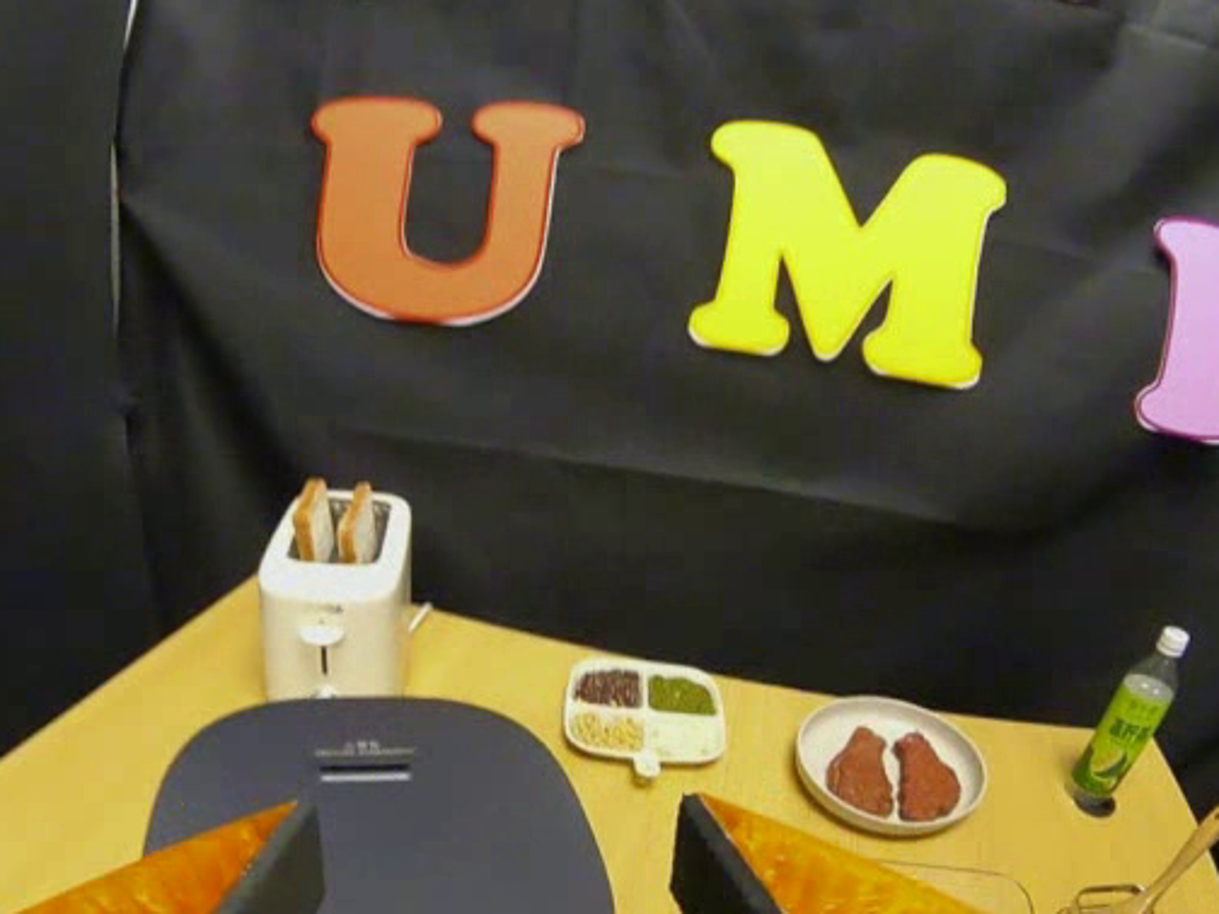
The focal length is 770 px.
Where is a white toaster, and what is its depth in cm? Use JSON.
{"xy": [330, 603], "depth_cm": 56.3}
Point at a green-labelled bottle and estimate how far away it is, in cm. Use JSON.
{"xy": [1147, 687], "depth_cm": 46.4}
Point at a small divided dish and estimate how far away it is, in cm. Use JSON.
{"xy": [642, 707], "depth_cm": 65.5}
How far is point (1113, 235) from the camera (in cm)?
63.0
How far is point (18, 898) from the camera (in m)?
0.355
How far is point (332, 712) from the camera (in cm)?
38.2
